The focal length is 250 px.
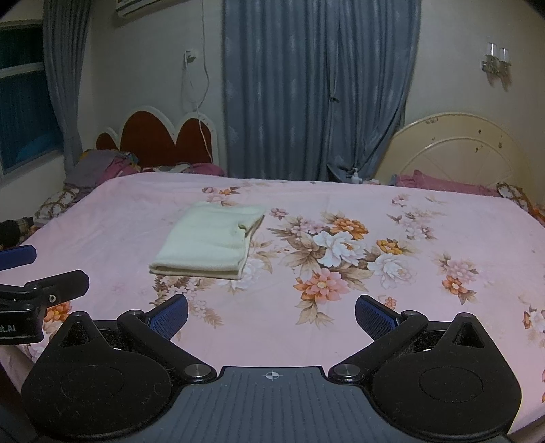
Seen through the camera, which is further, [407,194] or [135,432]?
[407,194]

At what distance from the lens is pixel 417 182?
1.640 m

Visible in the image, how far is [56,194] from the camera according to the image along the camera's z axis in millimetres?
1588

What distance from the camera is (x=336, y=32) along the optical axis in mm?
1269

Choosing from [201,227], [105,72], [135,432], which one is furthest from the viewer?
[105,72]

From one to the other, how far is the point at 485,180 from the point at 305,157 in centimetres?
158.8

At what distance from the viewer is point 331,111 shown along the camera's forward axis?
62.50 inches

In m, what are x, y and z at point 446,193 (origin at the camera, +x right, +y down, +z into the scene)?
(0.663, -0.163, 0.800)

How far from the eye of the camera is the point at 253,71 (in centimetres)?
151.7

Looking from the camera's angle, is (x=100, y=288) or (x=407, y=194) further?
(x=407, y=194)

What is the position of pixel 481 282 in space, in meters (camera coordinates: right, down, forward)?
(0.445, 0.100, 0.401)

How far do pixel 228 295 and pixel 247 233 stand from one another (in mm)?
155

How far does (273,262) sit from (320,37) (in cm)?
166.5

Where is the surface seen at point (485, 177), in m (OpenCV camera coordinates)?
(1.799, -0.492, 1.542)

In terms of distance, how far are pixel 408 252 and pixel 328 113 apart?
1.426 meters

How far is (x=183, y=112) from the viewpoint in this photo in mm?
1787

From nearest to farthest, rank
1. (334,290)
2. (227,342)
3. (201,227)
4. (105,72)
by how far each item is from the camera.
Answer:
(227,342), (334,290), (201,227), (105,72)

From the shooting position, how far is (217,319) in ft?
1.138

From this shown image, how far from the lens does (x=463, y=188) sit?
1541 millimetres

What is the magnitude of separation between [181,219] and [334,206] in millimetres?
401

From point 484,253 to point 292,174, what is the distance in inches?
60.90

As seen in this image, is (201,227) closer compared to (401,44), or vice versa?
(201,227)

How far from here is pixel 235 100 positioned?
1653 millimetres
